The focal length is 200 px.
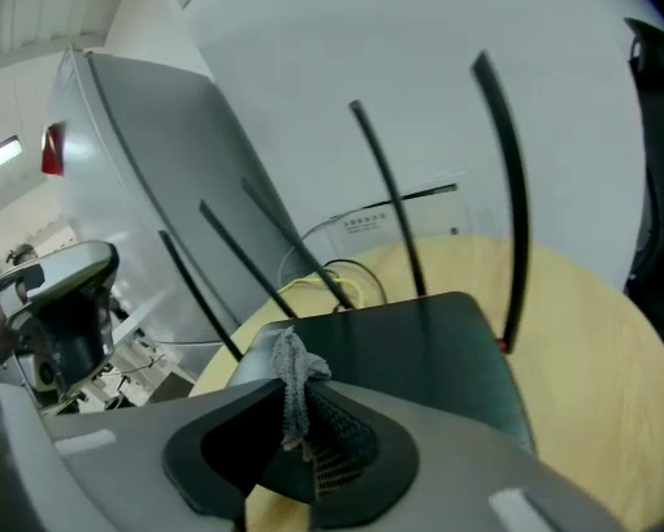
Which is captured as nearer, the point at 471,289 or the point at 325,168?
the point at 471,289

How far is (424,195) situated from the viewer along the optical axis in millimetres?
357

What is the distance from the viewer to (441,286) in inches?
9.49

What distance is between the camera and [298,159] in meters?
0.407

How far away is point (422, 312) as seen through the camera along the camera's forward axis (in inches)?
6.28

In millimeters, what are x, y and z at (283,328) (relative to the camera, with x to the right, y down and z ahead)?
(-54, 71, 211)

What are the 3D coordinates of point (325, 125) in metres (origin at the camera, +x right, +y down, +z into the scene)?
(-0.005, -0.278, 0.350)

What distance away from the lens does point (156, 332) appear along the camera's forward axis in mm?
431

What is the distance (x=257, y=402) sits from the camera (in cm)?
6.9

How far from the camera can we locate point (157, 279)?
30.1cm

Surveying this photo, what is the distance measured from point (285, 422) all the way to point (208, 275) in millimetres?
358

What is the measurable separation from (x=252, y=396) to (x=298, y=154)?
449 mm

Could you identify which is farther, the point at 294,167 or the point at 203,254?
the point at 294,167

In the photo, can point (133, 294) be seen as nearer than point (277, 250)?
Yes

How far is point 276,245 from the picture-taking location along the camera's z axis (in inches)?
25.15

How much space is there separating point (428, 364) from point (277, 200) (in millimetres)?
733

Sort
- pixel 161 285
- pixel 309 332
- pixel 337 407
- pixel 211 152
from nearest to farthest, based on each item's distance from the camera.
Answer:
pixel 337 407, pixel 309 332, pixel 161 285, pixel 211 152

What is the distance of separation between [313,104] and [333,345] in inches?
16.65

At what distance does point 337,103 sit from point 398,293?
1.161 ft

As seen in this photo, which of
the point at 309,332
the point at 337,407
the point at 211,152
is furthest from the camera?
the point at 211,152

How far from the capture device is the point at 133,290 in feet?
1.131

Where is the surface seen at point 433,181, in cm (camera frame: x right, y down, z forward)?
(19.1, -15.8, 34.5)

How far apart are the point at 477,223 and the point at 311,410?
426mm
